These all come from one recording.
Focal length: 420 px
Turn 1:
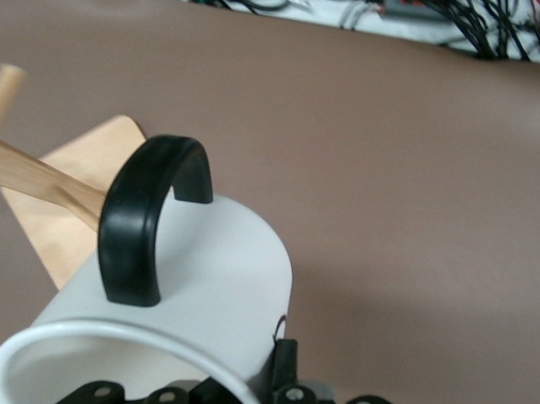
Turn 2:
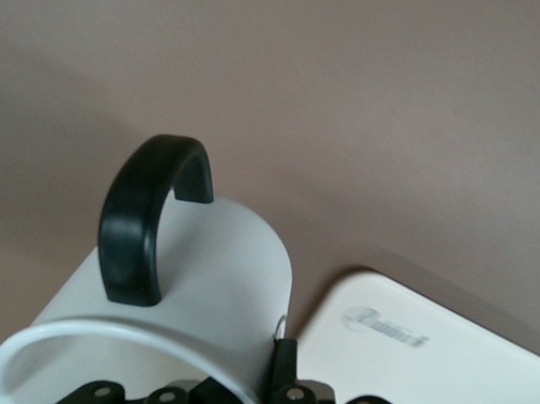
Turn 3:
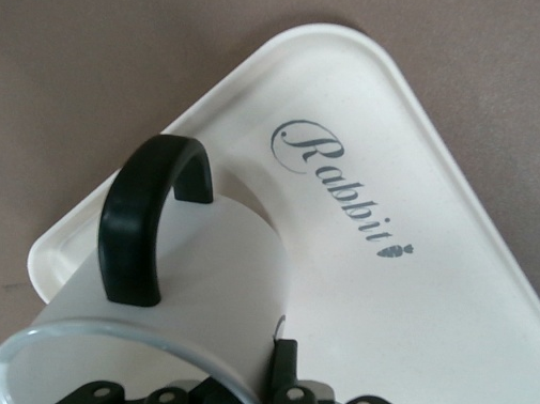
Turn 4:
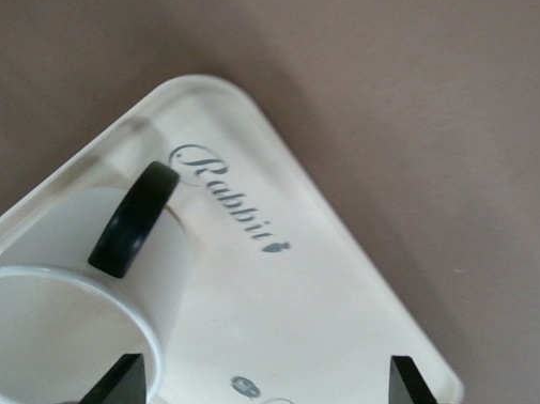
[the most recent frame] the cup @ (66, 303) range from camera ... 23.3 cm
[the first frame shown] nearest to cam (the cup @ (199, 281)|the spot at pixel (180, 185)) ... The cup @ (199, 281)
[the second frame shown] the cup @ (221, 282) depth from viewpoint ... 13.8 cm
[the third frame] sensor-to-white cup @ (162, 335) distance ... 11.5 cm
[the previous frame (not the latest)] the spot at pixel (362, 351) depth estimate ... 23.2 cm
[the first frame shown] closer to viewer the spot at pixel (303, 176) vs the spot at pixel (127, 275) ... The spot at pixel (127, 275)
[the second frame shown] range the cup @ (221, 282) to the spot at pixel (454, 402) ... 38.5 cm
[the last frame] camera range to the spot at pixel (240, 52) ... 20.5 cm
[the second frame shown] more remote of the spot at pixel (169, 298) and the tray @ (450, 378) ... The tray @ (450, 378)
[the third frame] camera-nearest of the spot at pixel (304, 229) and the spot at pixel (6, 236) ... The spot at pixel (304, 229)
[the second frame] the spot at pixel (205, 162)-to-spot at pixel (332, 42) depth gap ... 14.8 cm
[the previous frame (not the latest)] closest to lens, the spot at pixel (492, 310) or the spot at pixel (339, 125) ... The spot at pixel (339, 125)
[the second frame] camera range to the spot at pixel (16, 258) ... 32.6 cm
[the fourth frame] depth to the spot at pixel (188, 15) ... 20.0 cm
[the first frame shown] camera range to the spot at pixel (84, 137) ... 48.2 cm
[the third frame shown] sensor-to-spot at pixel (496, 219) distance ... 18.5 cm
